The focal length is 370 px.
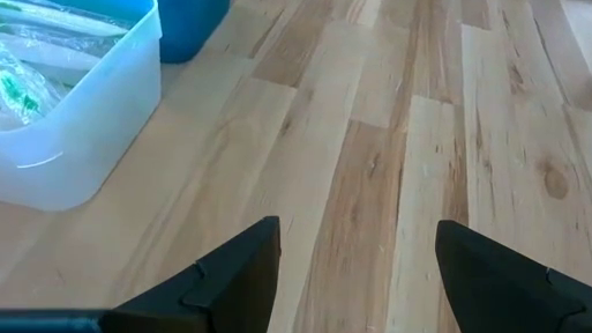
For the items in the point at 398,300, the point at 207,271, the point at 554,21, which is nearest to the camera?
the point at 207,271

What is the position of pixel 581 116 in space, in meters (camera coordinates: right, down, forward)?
(0.246, -0.044, 0.303)

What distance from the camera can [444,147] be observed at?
262mm

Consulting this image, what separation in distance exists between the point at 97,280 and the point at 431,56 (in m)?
0.311

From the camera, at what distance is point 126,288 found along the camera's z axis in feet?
0.594

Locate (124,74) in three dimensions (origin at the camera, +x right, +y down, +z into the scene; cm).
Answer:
(-9.1, -4.9, 20.8)

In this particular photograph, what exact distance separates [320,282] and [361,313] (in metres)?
0.026

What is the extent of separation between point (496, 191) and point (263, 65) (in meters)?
0.198

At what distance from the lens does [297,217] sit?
0.215m

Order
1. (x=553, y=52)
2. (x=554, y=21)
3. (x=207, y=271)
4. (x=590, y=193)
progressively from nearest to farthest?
(x=207, y=271), (x=590, y=193), (x=553, y=52), (x=554, y=21)

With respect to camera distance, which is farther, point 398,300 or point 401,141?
point 401,141

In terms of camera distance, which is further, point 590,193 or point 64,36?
point 590,193

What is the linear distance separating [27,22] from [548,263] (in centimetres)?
32.2

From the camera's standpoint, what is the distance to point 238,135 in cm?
25.2

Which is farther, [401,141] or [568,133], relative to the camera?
[568,133]

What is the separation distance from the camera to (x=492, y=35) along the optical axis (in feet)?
1.236

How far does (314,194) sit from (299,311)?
0.071 meters

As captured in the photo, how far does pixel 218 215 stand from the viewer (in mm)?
211

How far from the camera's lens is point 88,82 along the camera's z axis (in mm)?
179

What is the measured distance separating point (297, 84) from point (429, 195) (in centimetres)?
13.2

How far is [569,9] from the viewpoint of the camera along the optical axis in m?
0.440

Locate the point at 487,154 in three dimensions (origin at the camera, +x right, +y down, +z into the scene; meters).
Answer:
(0.140, -0.009, 0.262)

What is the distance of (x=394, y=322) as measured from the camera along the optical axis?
0.179m
